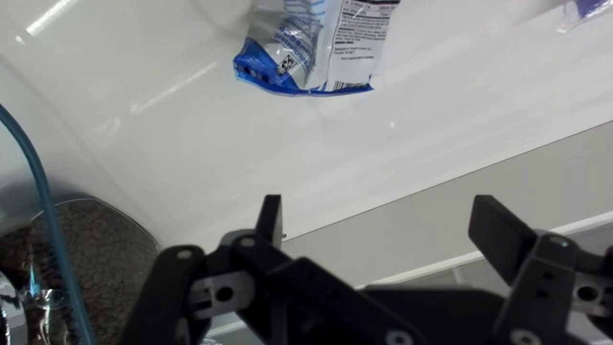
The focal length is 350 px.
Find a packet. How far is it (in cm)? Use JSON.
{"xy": [321, 45], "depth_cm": 25.6}
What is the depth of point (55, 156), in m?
0.374
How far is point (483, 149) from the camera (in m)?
0.408
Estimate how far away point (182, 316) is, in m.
0.084
